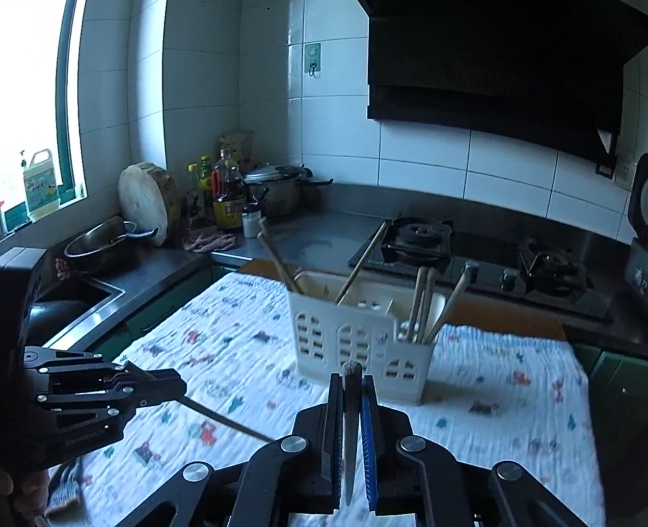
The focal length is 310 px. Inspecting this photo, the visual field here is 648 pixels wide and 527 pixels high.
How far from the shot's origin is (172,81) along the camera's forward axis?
91.6 cm

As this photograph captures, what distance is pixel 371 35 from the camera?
863mm

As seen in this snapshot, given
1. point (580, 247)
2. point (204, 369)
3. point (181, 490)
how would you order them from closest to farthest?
point (181, 490) < point (204, 369) < point (580, 247)

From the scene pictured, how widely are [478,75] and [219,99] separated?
0.994m

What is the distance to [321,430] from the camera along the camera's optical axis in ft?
0.265

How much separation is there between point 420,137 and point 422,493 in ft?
3.787

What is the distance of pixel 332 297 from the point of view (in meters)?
0.427

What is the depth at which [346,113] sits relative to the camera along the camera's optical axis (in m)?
1.114

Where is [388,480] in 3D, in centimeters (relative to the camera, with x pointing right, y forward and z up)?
(1.5, 6.1, -5.1)

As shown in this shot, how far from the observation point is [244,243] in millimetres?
985

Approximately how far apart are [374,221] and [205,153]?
2.414 ft

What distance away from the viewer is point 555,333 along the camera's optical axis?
0.506 metres

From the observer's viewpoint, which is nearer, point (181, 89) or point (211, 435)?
point (211, 435)

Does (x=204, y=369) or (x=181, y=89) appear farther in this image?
(x=181, y=89)

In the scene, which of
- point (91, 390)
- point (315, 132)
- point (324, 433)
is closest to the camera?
point (324, 433)

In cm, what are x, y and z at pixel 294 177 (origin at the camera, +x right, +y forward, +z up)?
(-11.0, 113.6, 32.2)

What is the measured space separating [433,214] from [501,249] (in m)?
0.286

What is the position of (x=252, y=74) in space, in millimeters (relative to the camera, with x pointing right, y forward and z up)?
(-324, 1189, 849)

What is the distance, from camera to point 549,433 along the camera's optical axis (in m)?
0.300

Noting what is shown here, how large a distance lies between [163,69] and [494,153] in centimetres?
120.2

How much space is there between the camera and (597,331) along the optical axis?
525 mm

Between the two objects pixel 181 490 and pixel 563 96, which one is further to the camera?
pixel 563 96

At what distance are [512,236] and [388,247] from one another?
501 mm
